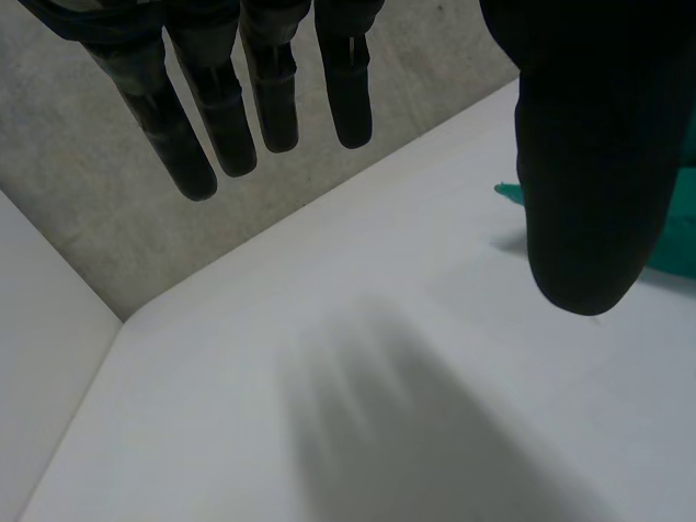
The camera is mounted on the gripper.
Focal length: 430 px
Q1. At what distance from the camera does the spot at pixel (344, 172) appear?
A: 1336 mm
B: 685 mm
A1. B

Q2. i need the depth for the spot at pixel (65, 288)
A: 573 mm
B: 339 mm
A2. A

Q3. Is the camera closer to the spot at pixel (118, 163) than to the spot at pixel (543, 453)?
A: Yes
B: No
A3. B

Q4. Estimate how far from the lens the spot at pixel (310, 342) is.
A: 657 mm
B: 330 mm
C: 466 mm
D: 233 mm
A4. B

Q5. What distance is the spot at pixel (37, 40) from the camera at?
A: 307 mm
B: 946 mm
C: 539 mm
A5. C

Q6. What's the camera depth reading for the spot at pixel (492, 58)?
A: 1364 mm
B: 687 mm
A6. B

Q7. dist the spot at pixel (344, 172) to the spot at pixel (492, 58)?
A: 301 mm
B: 155 mm
A7. A

